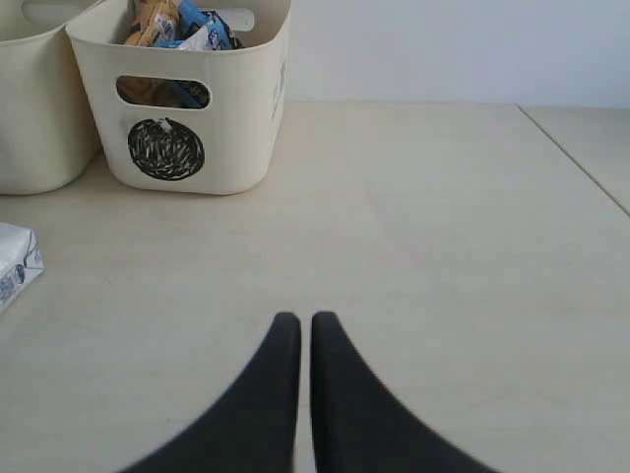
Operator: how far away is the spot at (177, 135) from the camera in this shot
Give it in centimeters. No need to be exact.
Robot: 43
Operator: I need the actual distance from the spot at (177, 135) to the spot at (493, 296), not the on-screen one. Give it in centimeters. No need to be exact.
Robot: 30
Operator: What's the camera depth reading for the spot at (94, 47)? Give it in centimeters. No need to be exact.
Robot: 38
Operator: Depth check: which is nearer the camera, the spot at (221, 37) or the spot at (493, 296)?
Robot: spot at (493, 296)
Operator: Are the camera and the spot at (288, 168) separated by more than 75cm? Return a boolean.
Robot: false
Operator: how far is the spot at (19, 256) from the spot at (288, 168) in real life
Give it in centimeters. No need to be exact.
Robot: 27
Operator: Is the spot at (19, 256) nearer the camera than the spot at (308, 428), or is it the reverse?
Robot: spot at (308, 428)
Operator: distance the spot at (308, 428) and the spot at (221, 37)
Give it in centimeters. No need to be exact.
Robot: 46
